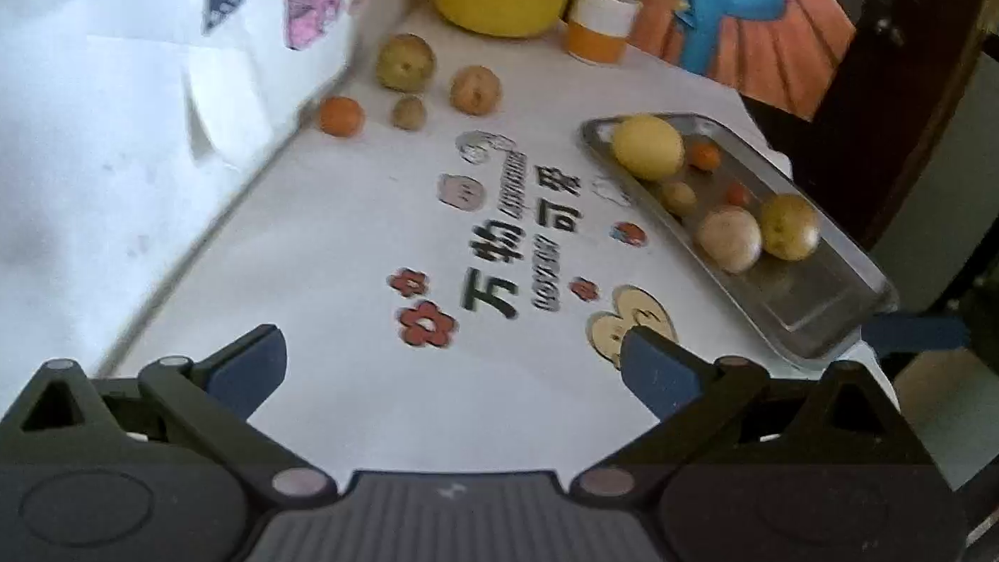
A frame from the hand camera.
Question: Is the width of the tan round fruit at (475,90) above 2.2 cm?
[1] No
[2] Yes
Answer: 2

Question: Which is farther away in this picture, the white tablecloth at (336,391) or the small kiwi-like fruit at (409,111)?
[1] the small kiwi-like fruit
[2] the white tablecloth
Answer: 1

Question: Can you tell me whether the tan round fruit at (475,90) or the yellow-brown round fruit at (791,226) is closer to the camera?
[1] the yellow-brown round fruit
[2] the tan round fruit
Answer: 1

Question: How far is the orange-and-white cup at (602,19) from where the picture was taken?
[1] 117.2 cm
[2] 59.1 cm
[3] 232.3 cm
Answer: 2

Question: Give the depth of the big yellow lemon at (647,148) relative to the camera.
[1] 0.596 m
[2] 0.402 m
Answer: 2

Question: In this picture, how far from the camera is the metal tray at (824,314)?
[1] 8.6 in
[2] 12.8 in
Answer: 2

